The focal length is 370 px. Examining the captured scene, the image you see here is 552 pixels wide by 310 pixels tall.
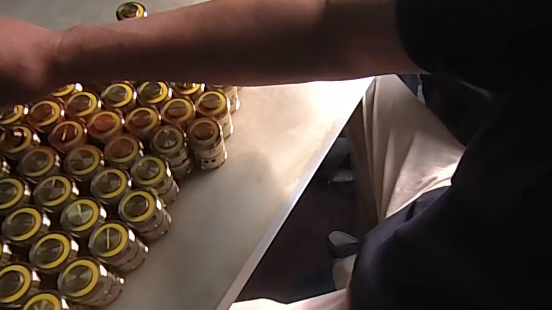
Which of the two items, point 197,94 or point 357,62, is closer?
point 357,62

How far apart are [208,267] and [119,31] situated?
0.820 feet

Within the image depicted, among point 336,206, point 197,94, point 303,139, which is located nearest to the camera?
point 197,94

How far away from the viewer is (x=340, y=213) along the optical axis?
4.174 feet

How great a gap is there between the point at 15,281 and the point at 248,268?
0.216 metres

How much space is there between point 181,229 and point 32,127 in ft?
0.641

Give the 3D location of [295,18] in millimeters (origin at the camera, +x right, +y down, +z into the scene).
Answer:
(17, -120, 329)

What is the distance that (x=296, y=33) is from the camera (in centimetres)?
33.6

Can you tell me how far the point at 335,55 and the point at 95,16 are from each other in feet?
1.372

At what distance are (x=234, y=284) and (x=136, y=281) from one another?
102mm

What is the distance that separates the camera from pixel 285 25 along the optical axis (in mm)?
333

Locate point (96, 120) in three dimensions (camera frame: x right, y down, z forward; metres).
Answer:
(-0.194, -0.037, 0.403)

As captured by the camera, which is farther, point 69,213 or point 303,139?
point 303,139

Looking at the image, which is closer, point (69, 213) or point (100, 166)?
point (69, 213)

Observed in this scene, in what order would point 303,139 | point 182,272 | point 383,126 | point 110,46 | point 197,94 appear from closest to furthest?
point 110,46 < point 182,272 < point 197,94 < point 303,139 < point 383,126

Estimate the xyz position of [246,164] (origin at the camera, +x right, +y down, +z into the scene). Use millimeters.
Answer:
(-36, 12, 463)

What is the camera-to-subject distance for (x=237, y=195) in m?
0.447

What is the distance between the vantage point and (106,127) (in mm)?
407

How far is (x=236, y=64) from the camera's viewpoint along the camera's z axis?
357mm

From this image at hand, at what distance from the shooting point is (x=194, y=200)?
0.441 m

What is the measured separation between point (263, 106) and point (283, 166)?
0.090 meters

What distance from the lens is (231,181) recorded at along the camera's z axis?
45.2cm

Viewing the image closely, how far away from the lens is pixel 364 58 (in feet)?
1.098
